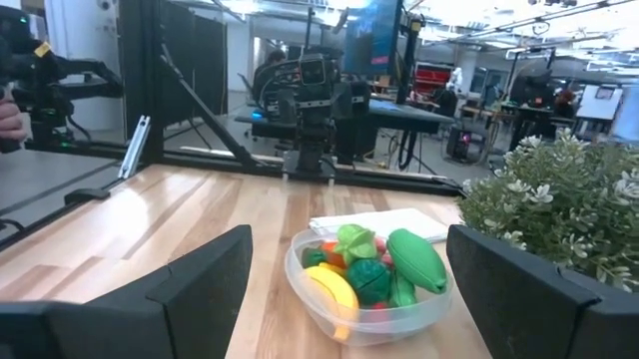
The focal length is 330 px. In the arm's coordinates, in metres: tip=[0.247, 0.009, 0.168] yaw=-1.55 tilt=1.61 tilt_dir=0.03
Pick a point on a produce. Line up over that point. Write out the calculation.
Produce: pixel (374, 269)
Spot straight below the gripper: below the picture
Offset right in the picture ~ 0.071 m
Offset up in the picture ~ 0.203 m
Picture right, in the arm's axes = (cos(yaw), sin(yaw)) = (cos(-1.55), sin(-1.55)) = (0.021, -1.000)
Picture up, in the arm's axes = (-sin(yaw), cos(yaw)) = (1.000, 0.021)
Move = offset right * picture right + offset up * picture up = 0.071 * (0.021, -1.000) + 0.203 * (1.000, 0.021) = (0.204, -0.067) m
New position = tip + move = (0.247, 0.009) + (0.204, -0.067) = (0.451, -0.058) m
Length of the move = sqrt(0.204**2 + (-0.067)**2) = 0.215 m
Already lined up (within 0.02 m)? 0.215 >= 0.02, so no
